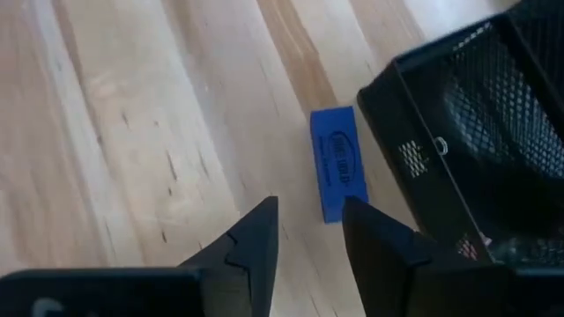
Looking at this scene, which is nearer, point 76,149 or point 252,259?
point 252,259

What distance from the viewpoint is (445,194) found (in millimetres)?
113

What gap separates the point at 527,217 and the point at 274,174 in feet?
0.406

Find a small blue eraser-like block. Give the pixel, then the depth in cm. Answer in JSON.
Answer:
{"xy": [337, 174], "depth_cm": 12.2}

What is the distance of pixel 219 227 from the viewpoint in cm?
12.5

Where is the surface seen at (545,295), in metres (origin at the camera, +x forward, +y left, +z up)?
(0.035, -0.032, -0.017)

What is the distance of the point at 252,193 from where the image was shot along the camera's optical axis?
12.8 centimetres

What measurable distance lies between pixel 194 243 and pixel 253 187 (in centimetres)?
3.5

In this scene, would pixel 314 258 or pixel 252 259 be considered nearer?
pixel 252 259

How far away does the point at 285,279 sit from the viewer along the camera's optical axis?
0.411ft

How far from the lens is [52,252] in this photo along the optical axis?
4.60 inches

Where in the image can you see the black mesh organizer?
(476, 132)

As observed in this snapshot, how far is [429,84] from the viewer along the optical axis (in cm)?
13.9

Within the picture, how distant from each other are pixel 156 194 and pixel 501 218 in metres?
0.161

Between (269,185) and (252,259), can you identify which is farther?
(269,185)

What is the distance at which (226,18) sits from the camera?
13.7 centimetres

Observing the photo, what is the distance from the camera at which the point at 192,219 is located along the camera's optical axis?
4.89 inches

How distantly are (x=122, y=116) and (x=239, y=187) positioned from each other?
0.200ft

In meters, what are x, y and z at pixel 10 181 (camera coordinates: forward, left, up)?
(0.118, 0.116, -0.010)
